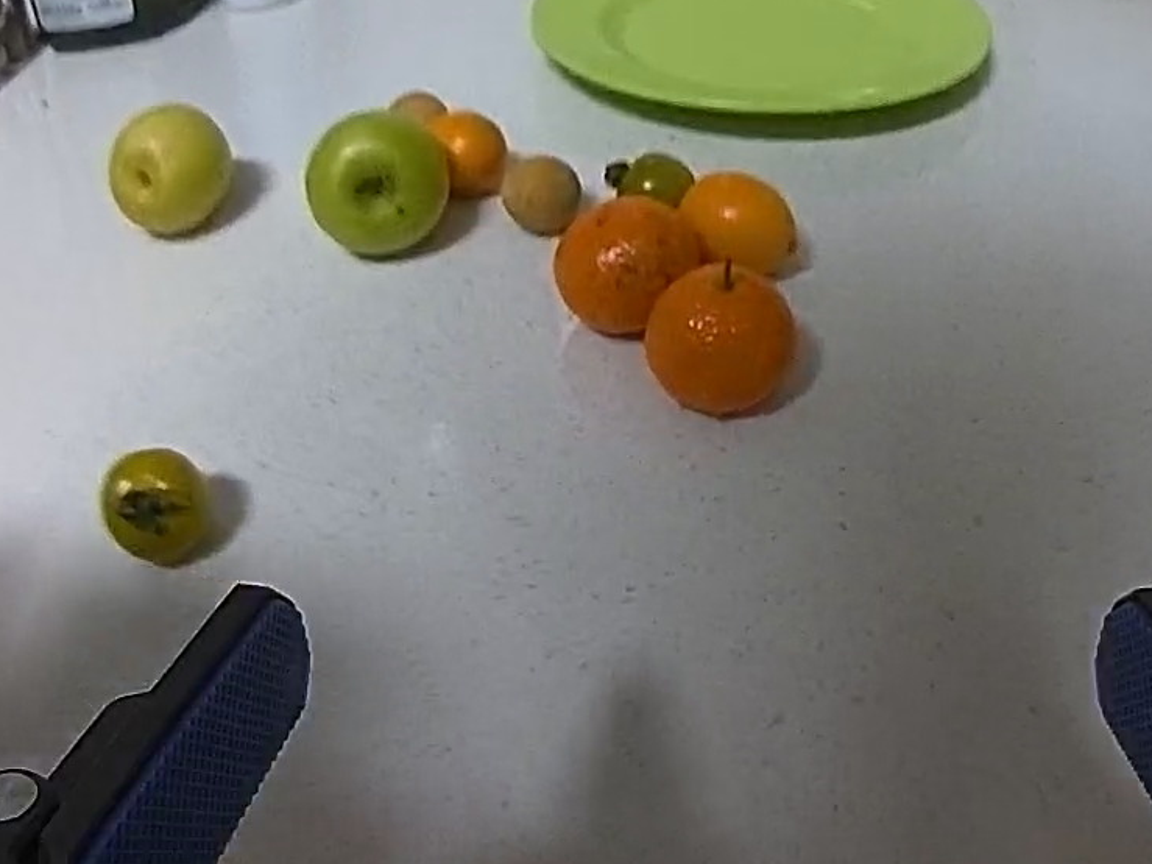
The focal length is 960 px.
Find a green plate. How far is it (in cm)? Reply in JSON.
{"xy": [710, 24], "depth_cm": 47.2}
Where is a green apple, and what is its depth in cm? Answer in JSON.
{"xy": [373, 180], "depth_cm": 30.3}
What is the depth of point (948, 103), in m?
0.42
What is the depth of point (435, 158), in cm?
31.3
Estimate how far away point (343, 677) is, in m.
0.20
